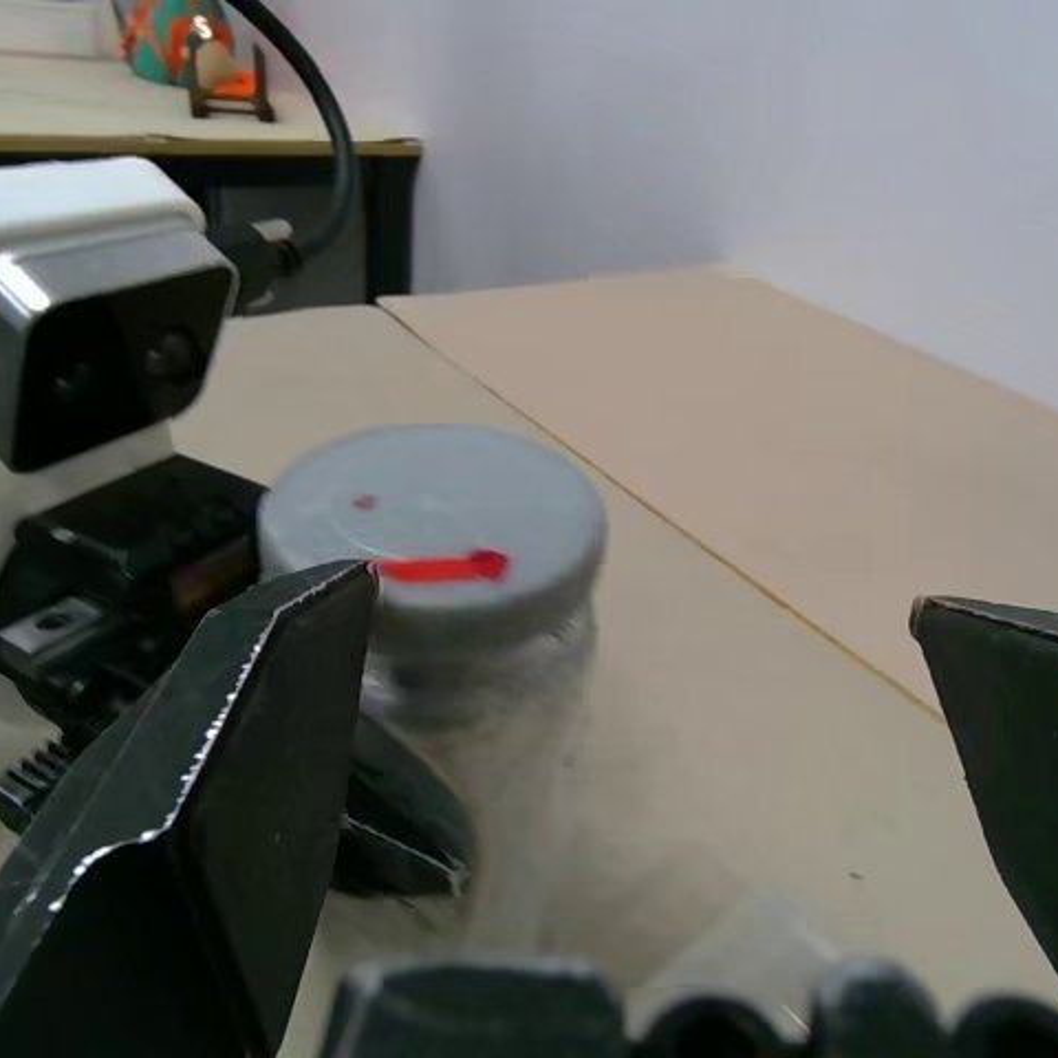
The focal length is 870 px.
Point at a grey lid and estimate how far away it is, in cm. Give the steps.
Pixel: (397, 490)
Endpoints: (261, 547), (605, 528)
Span in the image = √((605 - 261)² + (547 - 528)²) = 345 px
Actual span ≈ 5.0 cm
Depth = focal length × actual span / span in the image = 870 × 5.0 / 345 = 12.6 cm
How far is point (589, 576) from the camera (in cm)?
12.3
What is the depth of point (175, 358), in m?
0.153
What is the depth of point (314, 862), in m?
0.076
